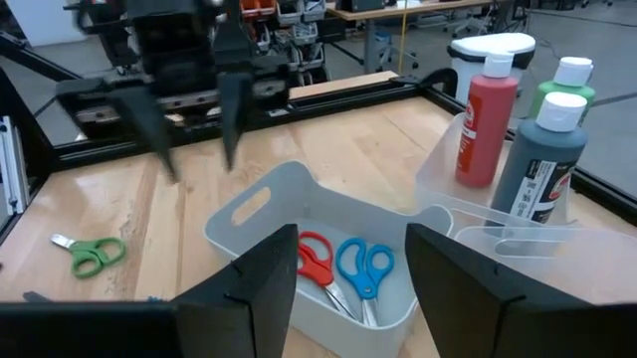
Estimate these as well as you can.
1. Which side of the grey bottle seen at (549, 143), left or right from the camera's view, can a gripper come in from sideways with no risk of bumping the scissors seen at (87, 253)?
Right
2. Once the picture is given a quarter turn to the left, is the scissors positioned higher or lower than the grey bottle seen at (549, 143)?
Lower
3. Which would a lidar pulse from the camera bounce back from sooner: the grey bottle seen at (549, 143) or the scissors?
The grey bottle
4. Suppose a leash fixed at the camera lets a toy go as far as the scissors at most. Could the toy get to the grey bottle seen at (549, 143)?
Yes
5. Which of the grey bottle seen at (549, 143) or the scissors survives longer if the picture is cropped downward from its top?
The scissors
